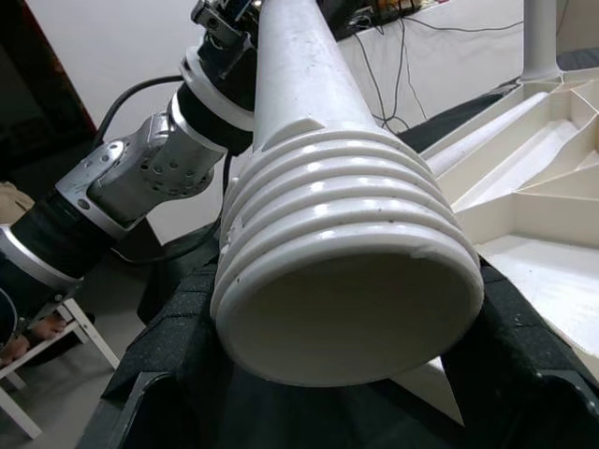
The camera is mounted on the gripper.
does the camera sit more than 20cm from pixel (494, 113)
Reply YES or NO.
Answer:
YES
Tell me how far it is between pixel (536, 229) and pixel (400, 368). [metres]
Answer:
It comes to 0.218m.
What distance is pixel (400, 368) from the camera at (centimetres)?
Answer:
Looks like 7.7cm.
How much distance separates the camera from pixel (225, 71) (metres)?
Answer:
It's roughly 0.223m from the lens.
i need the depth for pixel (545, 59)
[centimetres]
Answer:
Roughly 45.0cm.
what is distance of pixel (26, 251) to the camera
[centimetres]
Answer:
25.0cm.
